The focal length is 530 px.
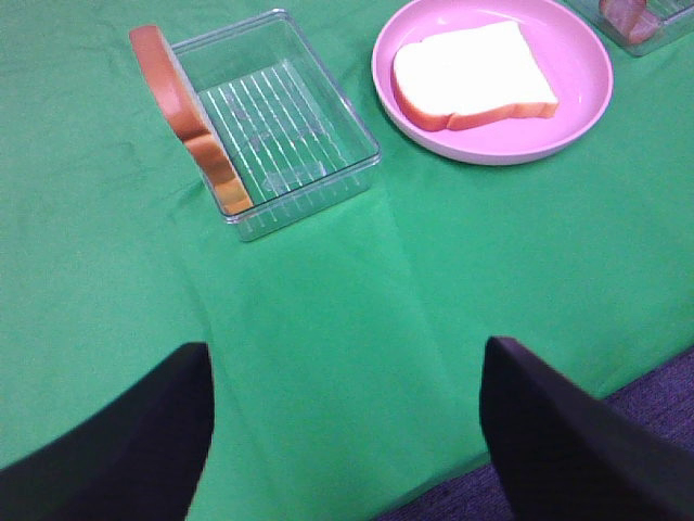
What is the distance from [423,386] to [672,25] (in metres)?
0.409

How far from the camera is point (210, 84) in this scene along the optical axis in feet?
1.681

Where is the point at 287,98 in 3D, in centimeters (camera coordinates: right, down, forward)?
(-5.4, -13.0, 50.5)

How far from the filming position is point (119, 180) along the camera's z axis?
0.464 metres

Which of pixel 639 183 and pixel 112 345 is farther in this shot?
pixel 639 183

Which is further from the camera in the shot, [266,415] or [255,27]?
[255,27]

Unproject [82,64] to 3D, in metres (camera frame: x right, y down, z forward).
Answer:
(-0.258, -0.169, 0.532)

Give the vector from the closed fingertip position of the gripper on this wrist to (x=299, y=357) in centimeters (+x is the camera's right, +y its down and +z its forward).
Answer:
(-3.2, 5.5, 26.5)

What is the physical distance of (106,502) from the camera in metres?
0.069

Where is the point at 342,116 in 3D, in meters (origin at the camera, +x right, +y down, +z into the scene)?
(-0.002, -0.103, 0.461)

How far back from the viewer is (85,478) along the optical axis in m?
0.068

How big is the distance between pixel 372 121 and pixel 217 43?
0.157m

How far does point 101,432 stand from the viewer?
0.081 meters

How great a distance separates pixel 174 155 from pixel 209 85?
84mm

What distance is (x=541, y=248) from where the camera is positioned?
1.391 feet

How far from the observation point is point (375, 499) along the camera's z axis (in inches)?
13.49

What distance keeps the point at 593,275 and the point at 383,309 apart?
0.537ft

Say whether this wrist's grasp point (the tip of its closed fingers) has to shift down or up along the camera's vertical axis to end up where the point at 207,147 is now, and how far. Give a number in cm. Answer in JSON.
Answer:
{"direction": "up", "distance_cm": 9.3}

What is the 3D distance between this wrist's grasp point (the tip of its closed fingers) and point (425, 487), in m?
0.271

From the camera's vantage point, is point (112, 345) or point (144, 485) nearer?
point (144, 485)

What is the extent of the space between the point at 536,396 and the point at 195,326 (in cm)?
34.1

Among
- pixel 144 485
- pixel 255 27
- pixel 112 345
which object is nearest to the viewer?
pixel 144 485

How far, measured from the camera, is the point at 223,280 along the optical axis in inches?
16.39

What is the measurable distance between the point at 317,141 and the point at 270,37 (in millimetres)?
116

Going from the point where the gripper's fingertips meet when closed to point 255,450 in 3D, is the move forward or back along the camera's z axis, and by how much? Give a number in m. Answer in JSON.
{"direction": "forward", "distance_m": 0.236}

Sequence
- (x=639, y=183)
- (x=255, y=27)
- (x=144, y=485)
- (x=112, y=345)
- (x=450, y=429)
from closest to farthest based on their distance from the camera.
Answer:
1. (x=144, y=485)
2. (x=450, y=429)
3. (x=112, y=345)
4. (x=639, y=183)
5. (x=255, y=27)

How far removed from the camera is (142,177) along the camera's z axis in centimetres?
46.5
